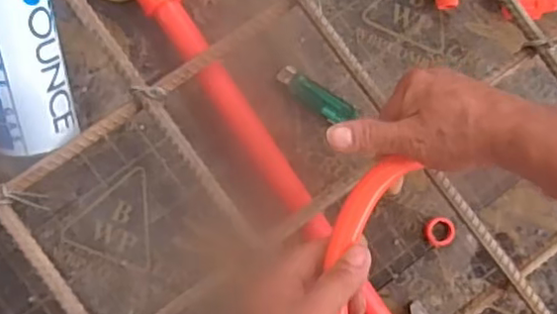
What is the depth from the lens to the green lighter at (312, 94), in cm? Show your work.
Opposite edges: (279, 71), (355, 119)
True size parallel to the image plane ≈ 8.1 cm
Size in the image = sqrt((355 - 279)^2 + (119 - 71)^2) = 90 px
Focal length ≈ 620 px
Depth = focal length * true size / size in the image = 620 * 8.1 / 90 = 55.8 cm
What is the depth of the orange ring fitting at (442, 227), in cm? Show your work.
Opposite edges: (423, 232), (456, 232)
True size parallel to the image plane ≈ 3.0 cm
Size in the image = 456 - 423 = 33 px
Depth = focal length * true size / size in the image = 620 * 3.0 / 33 = 56.4 cm
